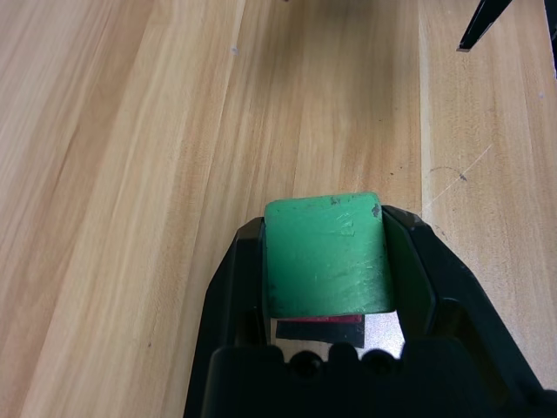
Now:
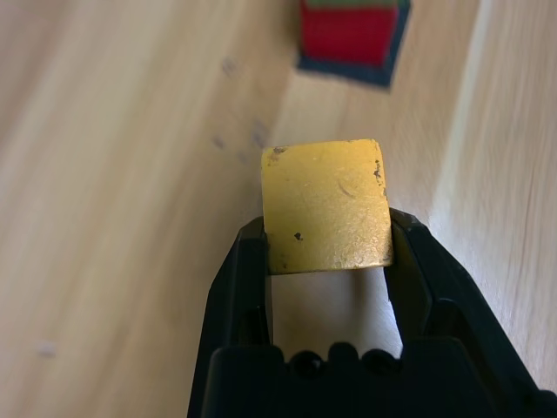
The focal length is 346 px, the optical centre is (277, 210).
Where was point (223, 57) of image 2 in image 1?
[192, 326]
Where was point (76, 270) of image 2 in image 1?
out of view
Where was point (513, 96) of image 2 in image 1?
hidden
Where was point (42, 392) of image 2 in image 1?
out of view
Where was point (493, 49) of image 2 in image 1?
hidden
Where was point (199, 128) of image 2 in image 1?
[180, 405]
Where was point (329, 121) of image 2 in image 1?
hidden
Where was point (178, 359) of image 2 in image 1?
out of view
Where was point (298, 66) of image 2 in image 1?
hidden
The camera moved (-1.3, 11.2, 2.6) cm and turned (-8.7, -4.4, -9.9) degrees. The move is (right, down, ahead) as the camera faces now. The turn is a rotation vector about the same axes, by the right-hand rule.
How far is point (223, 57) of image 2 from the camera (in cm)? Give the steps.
Match in image 1: (192, 326)
Lens distortion: small
Corrected for the turn = (192, 326) rotated by (8.7, 4.4, 9.9) degrees = (209, 256)
Shift in y = 256 - 57 = 199 px
Pixels from centre = 256 - 210 = 46 px
Depth = (focal length * move down - pixels from centre * move ahead) / shift = (346 * 11.2 - 46 * 2.6) / 199 = (3875.2 - 119.6) / 199 = 3755.6 / 199 = 18.9 cm
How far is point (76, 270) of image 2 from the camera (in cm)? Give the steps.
Match in image 1: out of view, so can't triangulate
Estimated depth ~ 17.4 cm
